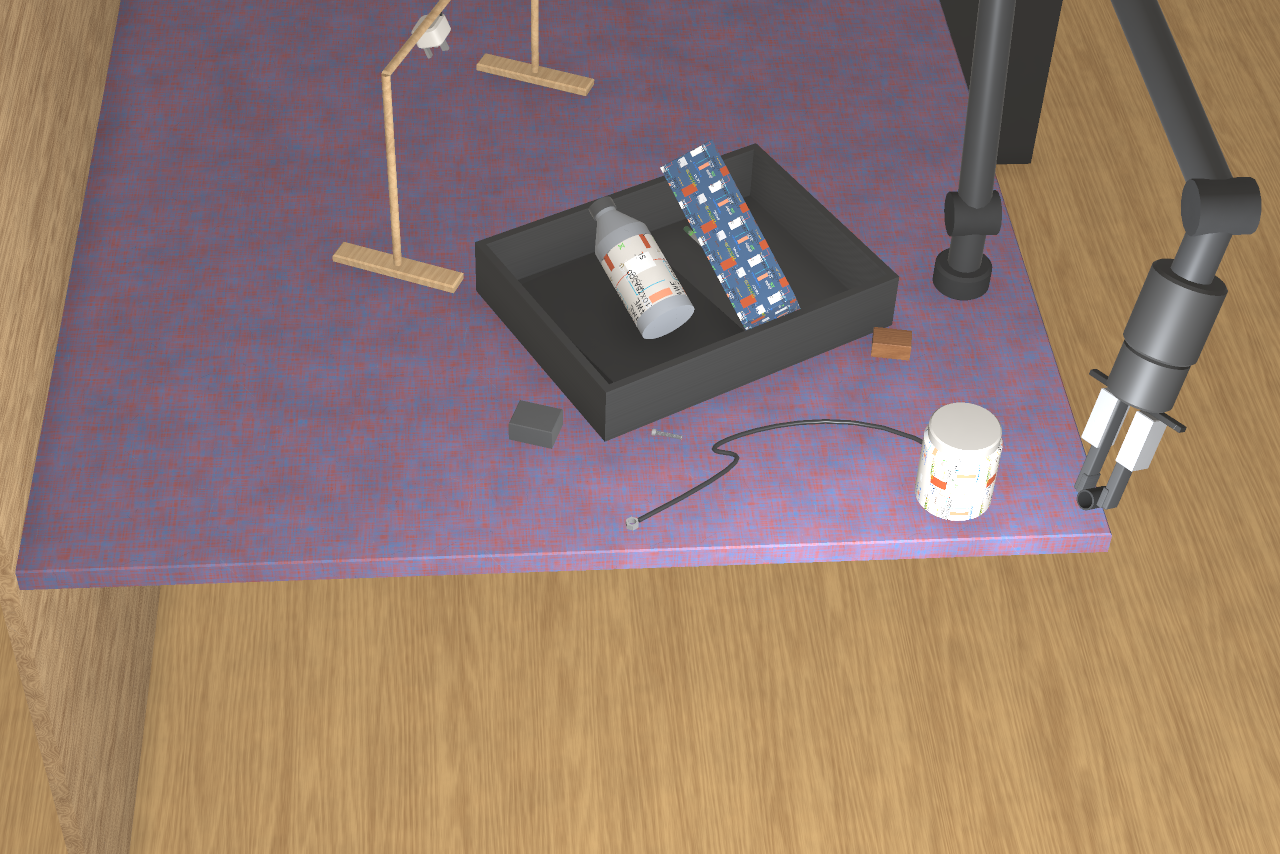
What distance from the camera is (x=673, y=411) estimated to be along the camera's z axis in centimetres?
239.7

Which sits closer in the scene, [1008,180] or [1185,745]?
[1185,745]

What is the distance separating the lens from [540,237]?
253.3 cm

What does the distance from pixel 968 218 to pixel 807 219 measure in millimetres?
210

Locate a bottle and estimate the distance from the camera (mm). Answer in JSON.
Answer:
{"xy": [639, 271], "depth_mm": 2407}

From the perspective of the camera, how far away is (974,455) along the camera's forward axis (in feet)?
7.284

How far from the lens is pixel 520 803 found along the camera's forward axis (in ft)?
9.556

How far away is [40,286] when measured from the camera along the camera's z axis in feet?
7.772

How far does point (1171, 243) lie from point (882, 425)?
165.1cm

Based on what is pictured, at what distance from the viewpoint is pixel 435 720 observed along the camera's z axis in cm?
301.2

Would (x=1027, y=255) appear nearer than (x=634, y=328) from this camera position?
No

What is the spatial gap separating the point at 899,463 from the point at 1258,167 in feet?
6.454

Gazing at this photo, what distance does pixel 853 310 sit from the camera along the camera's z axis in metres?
2.463

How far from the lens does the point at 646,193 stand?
2585 mm

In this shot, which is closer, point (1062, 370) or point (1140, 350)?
point (1140, 350)

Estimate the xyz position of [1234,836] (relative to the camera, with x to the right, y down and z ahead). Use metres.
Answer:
(0.818, 0.563, 2.909)

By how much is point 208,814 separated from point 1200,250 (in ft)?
5.274

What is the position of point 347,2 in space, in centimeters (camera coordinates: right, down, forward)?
(-41.3, -60.0, 298.9)
